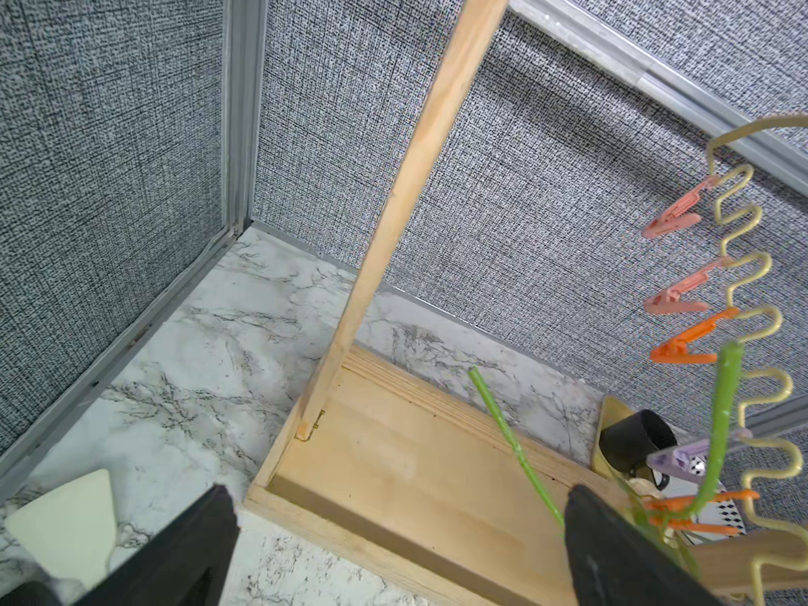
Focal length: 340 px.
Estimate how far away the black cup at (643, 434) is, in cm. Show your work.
Real size ≈ 12.0 cm
Opposite edges: (607, 461), (663, 420)
Size in the image = √((663 − 607)² + (461 − 420)²) = 69 px
Distance = focal length × real size / size in the image = 340 × 12.0 / 69 = 59.1 cm
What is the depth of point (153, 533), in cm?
35.0
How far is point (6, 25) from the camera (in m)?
0.256
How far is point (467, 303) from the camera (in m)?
0.719
